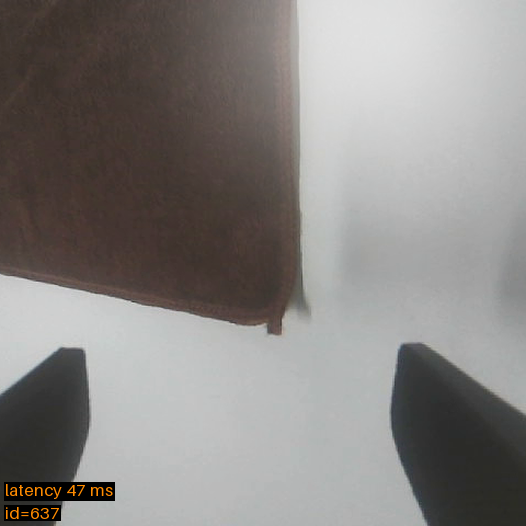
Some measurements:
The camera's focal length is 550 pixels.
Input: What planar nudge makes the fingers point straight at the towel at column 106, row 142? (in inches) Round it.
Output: 2 inches to the left; 1 inch up.
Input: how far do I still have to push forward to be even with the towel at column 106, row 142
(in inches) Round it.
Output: About 5 inches.
